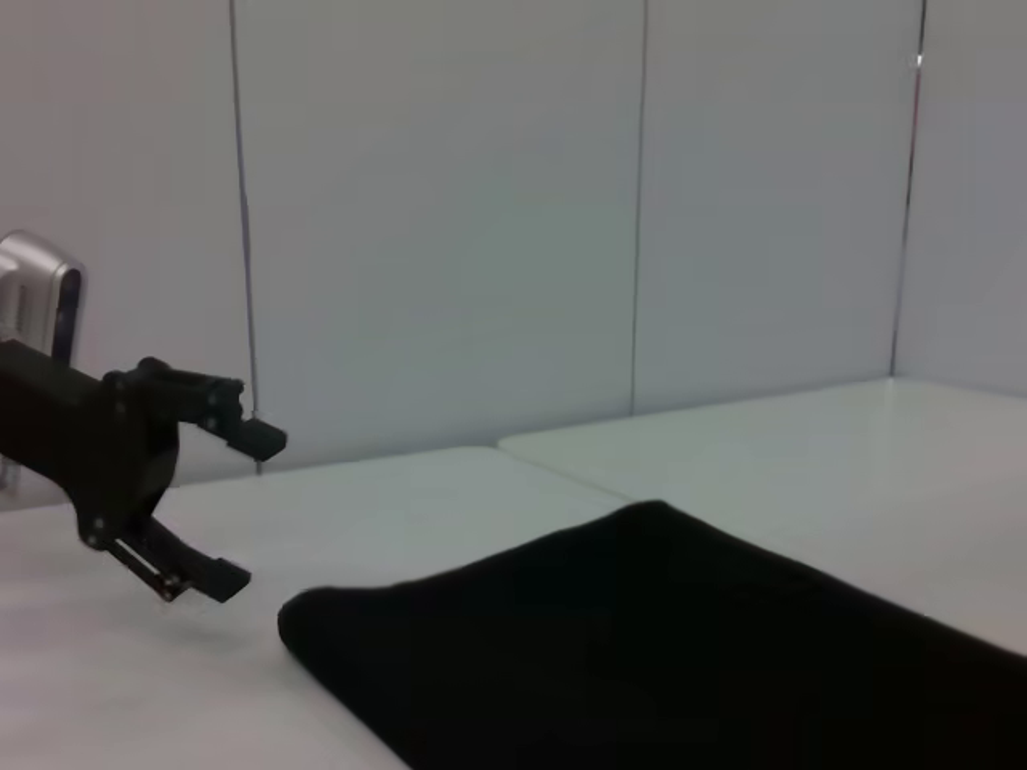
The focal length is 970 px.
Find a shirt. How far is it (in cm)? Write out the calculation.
Location: (674, 658)
Edges: (280, 635), (971, 635)
Size in pixels = 971 - 280 = 691 px
Real size ≈ 34.7 cm
Distance from the camera = focal length × real size / size in pixels = 970 × 34.7 / 691 = 48.7 cm
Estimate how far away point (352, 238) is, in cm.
82.4
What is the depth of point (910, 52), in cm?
110.9
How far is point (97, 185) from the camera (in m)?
0.719
